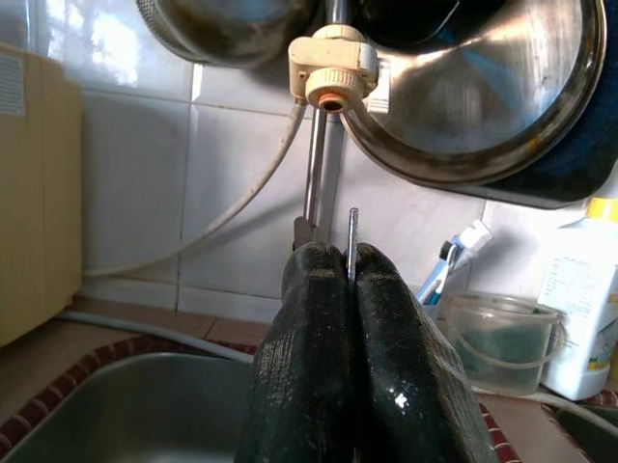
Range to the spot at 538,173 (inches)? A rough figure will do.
Approximately 17 inches

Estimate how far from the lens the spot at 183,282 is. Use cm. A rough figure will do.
Approximately 51 centimetres

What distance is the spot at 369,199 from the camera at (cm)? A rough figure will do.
Approximately 49 centimetres

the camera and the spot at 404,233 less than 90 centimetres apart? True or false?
True

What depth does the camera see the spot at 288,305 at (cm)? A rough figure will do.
Approximately 7 centimetres

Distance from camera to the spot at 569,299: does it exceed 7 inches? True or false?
True

